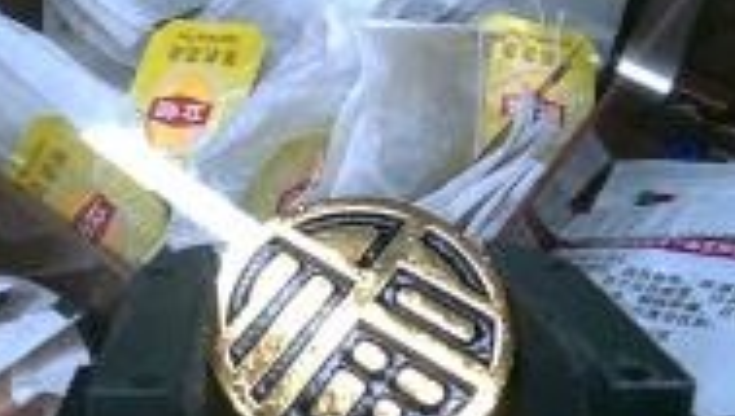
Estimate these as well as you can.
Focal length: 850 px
Is the surface at x=515, y=64 further away from the camera than the round gold knob seen at x=363, y=340? Write 1 for yes and 0 for no.
1
Please give distance of the surface at x=309, y=83 from the round gold knob seen at x=363, y=340. Answer in metres.
0.072 meters
camera distance: the surface at x=519, y=68 less than the surface at x=281, y=410? Write 1 for yes and 0 for no.
0
